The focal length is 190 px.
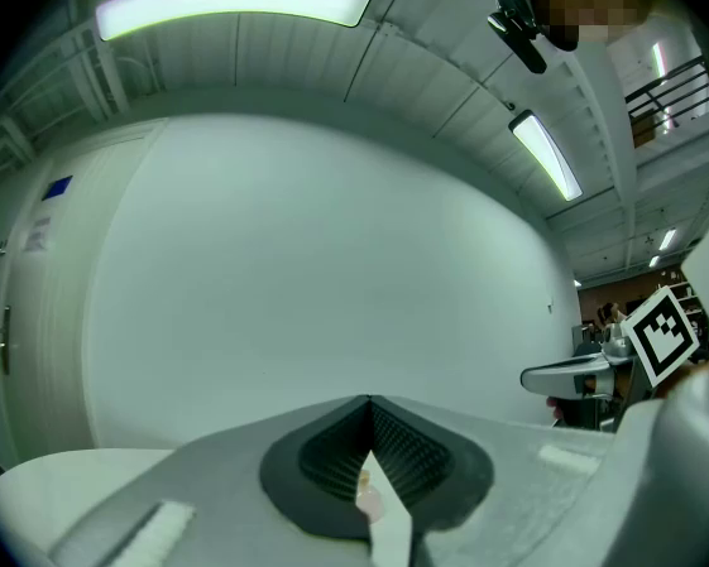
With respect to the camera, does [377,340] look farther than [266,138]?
No

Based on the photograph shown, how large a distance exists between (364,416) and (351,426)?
12 mm

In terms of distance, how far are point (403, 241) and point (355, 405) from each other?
0.765 metres

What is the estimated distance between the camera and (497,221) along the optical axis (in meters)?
1.122

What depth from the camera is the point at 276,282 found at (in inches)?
22.73

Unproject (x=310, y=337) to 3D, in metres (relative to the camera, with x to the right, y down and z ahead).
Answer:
(-0.138, 0.167, 0.569)

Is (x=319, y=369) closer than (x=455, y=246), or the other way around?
(x=319, y=369)

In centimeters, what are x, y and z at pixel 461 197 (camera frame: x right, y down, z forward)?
(65.4, -54.3, 103.5)

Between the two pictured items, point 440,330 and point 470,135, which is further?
point 470,135

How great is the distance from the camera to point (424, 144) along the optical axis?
3.497 feet

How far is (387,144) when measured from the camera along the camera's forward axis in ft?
3.076

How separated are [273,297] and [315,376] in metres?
0.277

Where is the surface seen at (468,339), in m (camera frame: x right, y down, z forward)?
(0.527, 0.253, 0.775)

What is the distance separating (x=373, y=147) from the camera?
2.932ft

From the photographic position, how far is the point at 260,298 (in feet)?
1.802

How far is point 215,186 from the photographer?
581mm

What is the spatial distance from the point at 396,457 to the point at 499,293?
1.193 m

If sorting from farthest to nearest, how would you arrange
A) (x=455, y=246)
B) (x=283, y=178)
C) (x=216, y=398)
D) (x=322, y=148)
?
(x=455, y=246)
(x=322, y=148)
(x=283, y=178)
(x=216, y=398)

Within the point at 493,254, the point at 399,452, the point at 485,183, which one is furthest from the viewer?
the point at 485,183

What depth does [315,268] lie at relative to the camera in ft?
2.070

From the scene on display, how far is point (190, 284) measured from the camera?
1.591ft

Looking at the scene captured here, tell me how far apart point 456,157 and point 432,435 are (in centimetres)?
166.2

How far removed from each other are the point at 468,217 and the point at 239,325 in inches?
48.57
